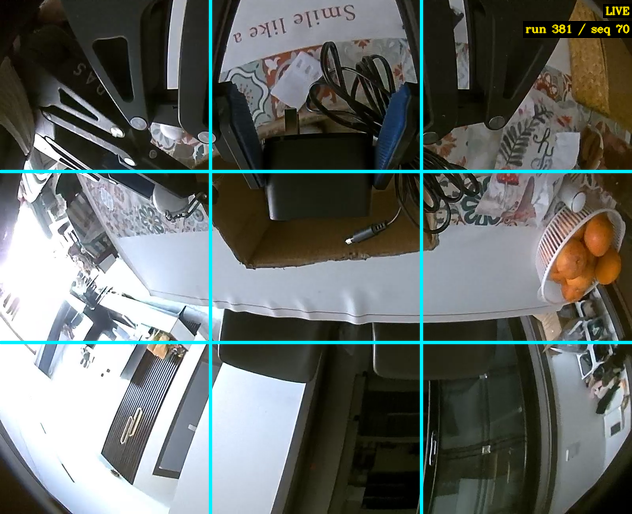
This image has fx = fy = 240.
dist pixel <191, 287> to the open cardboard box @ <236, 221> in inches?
approx. 19.5 inches

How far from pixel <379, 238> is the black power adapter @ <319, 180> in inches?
approx. 6.4 inches

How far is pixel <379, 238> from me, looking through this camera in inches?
approx. 10.1 inches

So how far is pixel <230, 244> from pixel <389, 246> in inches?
approx. 7.3 inches

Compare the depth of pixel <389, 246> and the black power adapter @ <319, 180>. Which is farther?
pixel <389, 246>

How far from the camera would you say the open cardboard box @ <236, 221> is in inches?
approx. 11.8 inches

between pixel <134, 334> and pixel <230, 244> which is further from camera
pixel <134, 334>

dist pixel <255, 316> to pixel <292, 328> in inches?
approx. 5.6 inches

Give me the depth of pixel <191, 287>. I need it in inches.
approx. 26.3 inches

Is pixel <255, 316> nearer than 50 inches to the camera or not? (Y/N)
Y

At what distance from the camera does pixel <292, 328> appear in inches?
approx. 30.8 inches

